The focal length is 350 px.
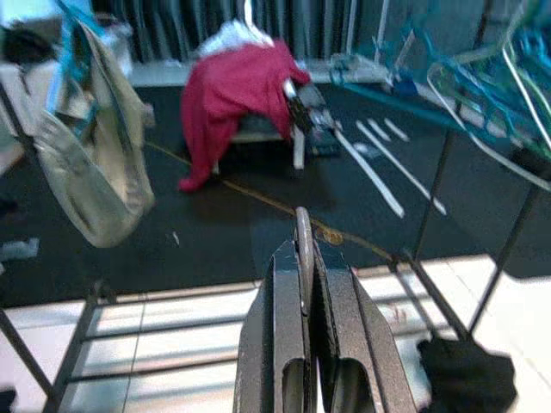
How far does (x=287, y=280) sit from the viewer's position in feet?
0.27

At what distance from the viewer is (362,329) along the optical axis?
7.2 cm

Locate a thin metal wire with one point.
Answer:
(302,249)

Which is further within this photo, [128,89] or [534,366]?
[534,366]

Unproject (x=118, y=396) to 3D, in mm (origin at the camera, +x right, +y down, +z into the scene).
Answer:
(-401, 494, 880)

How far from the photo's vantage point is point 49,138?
38.8 cm

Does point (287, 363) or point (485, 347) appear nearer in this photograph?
point (287, 363)

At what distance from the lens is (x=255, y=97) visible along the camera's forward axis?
152.6 centimetres

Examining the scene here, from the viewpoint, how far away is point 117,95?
0.47 m

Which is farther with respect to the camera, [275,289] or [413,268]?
[413,268]

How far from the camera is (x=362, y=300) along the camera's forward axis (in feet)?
0.26

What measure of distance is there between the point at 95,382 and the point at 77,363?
6.7cm

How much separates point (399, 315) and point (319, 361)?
44.61 inches

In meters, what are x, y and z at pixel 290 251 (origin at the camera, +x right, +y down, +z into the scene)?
(0.004, 0.014, 0.095)

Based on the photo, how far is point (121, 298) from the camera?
1.13m

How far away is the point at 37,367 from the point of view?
0.71m

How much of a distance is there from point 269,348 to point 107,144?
497 millimetres

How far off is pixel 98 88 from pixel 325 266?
0.47 metres
